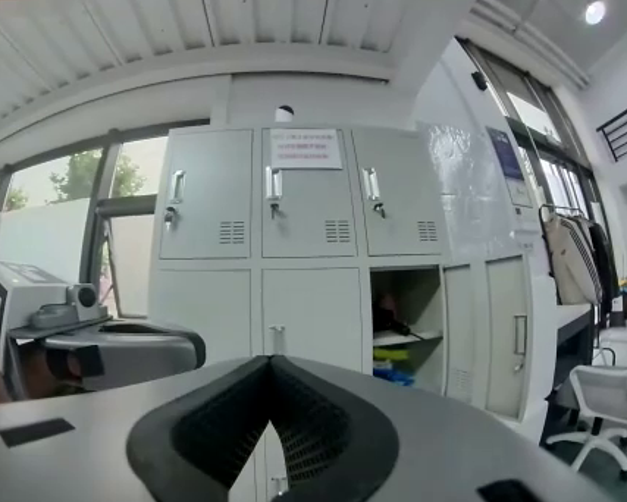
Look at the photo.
Input: Depth estimate for the point at (x=292, y=313), please.
Output: Around 56.5 centimetres.
Input: depth of the point at (x=458, y=129) relative to the point at (x=435, y=241), how much more
Output: Around 21.0 centimetres.
Input: Please determine how far apart the point at (x=441, y=175) and the point at (x=263, y=49) are.
Output: Around 139.5 centimetres.
Input: farther from camera: the point at (x=292, y=191) or the point at (x=441, y=175)?
Output: The point at (x=441, y=175).
Input: How distant is the point at (x=458, y=129) from the point at (x=292, y=313)?
Output: Around 108.4 centimetres.
Input: Range to the point at (x=263, y=49)?
Output: Around 114.7 centimetres.
Input: Find the real distance, not the image one, between the point at (x=292, y=191) and the point at (x=304, y=188).
Output: Around 3.6 centimetres.
Input: Report the depth value at the point at (x=304, y=188).
Output: Around 63.3 centimetres.
